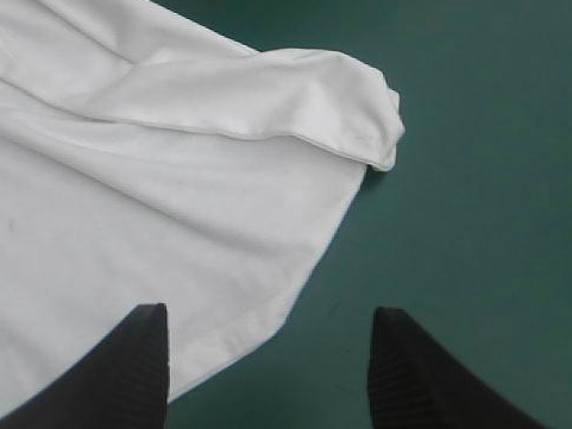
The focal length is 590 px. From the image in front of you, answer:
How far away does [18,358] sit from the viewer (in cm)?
34.3

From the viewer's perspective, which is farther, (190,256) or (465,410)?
(190,256)

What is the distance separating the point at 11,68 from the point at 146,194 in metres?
0.131

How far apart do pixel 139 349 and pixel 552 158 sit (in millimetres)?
378

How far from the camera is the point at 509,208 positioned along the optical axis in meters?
0.396

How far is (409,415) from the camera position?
3.79 inches

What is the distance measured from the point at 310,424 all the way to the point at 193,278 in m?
0.110

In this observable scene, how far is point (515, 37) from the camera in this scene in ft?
1.423

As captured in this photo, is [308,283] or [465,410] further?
[308,283]

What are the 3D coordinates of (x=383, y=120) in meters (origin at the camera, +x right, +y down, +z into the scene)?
(0.062, -0.060, 0.375)

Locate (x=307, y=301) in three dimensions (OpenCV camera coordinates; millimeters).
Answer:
(13, 54, 368)

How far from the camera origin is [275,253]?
0.370 metres

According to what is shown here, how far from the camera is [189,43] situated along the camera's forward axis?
388 millimetres

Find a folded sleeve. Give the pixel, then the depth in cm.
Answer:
(276, 103), 37.7 cm

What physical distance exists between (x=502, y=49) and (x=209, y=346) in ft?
0.963

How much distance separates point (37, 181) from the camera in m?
0.374

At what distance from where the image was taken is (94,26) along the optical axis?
39.1 cm
